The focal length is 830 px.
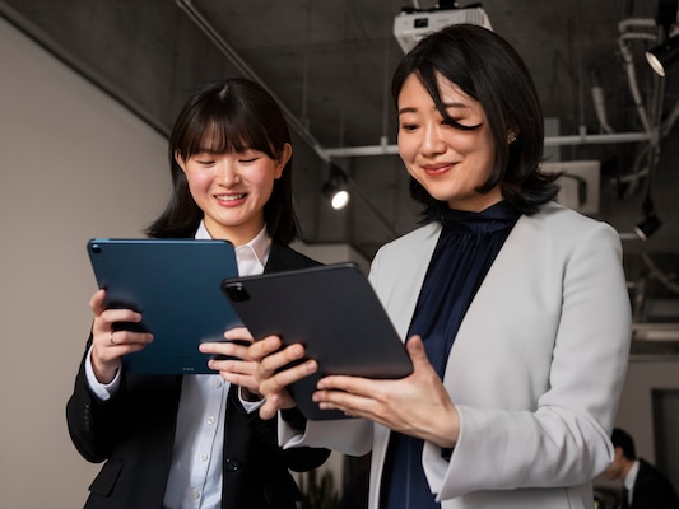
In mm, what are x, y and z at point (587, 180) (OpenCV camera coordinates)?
(1748, -524, 5846)

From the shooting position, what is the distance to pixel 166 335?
4.83ft

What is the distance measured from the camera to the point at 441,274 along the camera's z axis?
4.57 ft

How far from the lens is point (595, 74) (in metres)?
6.58

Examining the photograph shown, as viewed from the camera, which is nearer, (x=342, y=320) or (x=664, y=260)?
(x=342, y=320)

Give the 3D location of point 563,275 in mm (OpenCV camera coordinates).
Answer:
(333, 31, 1235)

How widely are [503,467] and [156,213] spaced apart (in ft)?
15.7

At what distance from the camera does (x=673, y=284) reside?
425 inches

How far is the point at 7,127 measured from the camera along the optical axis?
4132 millimetres

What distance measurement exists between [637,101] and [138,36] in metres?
3.43

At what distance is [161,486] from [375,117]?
6.65 meters

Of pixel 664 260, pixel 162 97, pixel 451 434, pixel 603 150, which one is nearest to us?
pixel 451 434

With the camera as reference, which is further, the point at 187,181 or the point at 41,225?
the point at 41,225

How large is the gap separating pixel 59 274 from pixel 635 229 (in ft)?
18.7

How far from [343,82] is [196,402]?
593 centimetres

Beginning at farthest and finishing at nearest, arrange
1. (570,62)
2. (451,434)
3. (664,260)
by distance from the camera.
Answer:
(664,260) > (570,62) > (451,434)

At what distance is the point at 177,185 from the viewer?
1.82 m

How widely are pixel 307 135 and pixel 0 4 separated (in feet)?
8.50

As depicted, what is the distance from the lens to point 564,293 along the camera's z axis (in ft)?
4.00

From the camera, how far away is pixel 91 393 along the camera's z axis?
1.56m

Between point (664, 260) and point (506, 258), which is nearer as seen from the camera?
point (506, 258)

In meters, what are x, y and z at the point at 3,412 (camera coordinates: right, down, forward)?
(-1.64, 0.77, 4.10)

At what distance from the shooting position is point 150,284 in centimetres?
141
